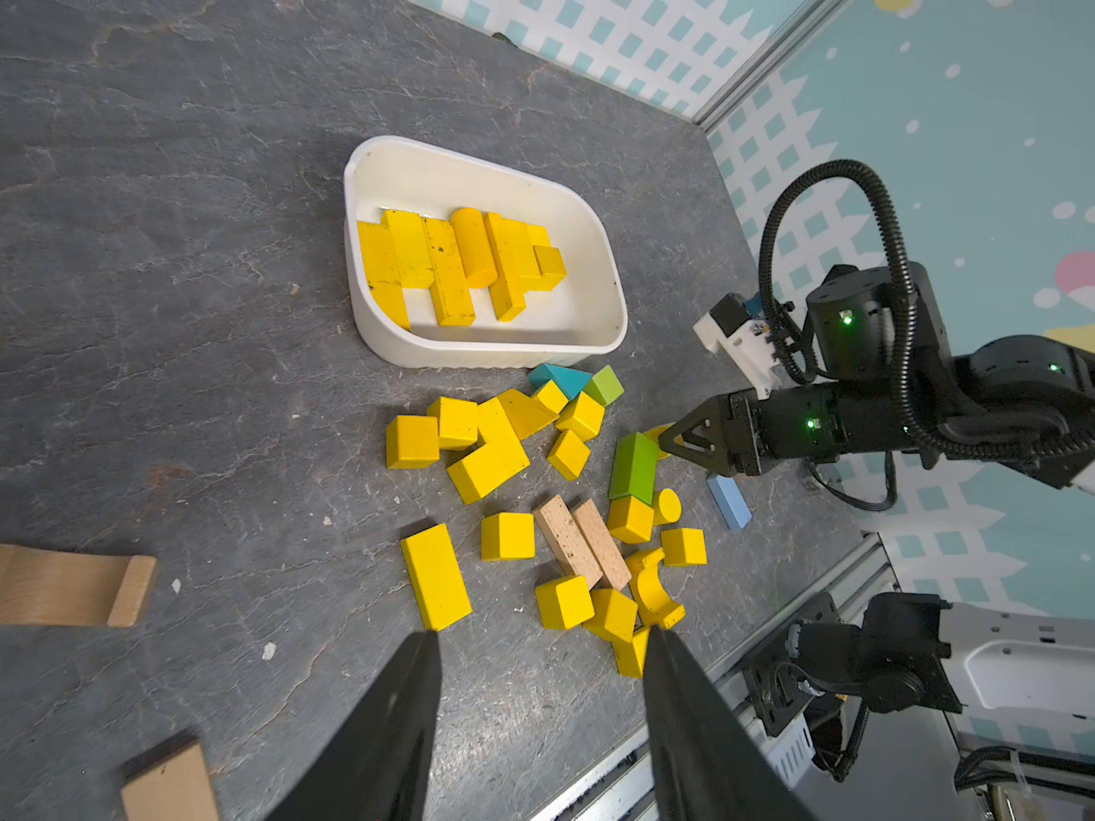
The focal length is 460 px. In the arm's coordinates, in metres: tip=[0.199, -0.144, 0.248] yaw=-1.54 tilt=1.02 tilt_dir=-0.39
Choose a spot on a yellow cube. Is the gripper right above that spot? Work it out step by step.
Yellow cube: at (411, 432)
Where the gripper would land: (321, 635)
Gap right in the image ≈ 0.033 m
Gap up in the image ≈ 0.119 m
Image right, in the arm's axes = (cos(yaw), sin(yaw)) = (cos(-1.54), sin(-1.54)) = (0.031, -1.000)
Image up, in the arm's axes = (-sin(yaw), cos(yaw)) = (1.000, 0.031)
Move = gap right × image right + gap up × image up = 0.033 × (0.031, -1.000) + 0.119 × (1.000, 0.031) = (0.120, -0.029) m
Goal = tip + move = (0.199, -0.144) + (0.120, -0.029) = (0.319, -0.173) m
Distance to move = √(0.120² + (-0.029)²) = 0.123 m
Lined up (within 0.02 m)? 0.123 ≥ 0.02, so no
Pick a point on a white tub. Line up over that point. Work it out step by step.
White tub: at (406, 175)
Where the gripper would land: (321, 635)
Gap right in the image ≈ 0.001 m
Gap up in the image ≈ 0.311 m
Image right, in the arm's axes = (cos(yaw), sin(yaw)) = (cos(-1.54), sin(-1.54)) = (0.031, -1.000)
Image up, in the arm's axes = (-sin(yaw), cos(yaw)) = (1.000, 0.031)
Move = gap right × image right + gap up × image up = 0.001 × (0.031, -1.000) + 0.311 × (1.000, 0.031) = (0.311, 0.009) m
Goal = tip + move = (0.199, -0.144) + (0.311, 0.009) = (0.510, -0.135) m
Distance to move = √(0.311² + 0.009²) = 0.311 m
Lined up to begin with (within 0.02 m)? 0.311 ≥ 0.02, so no
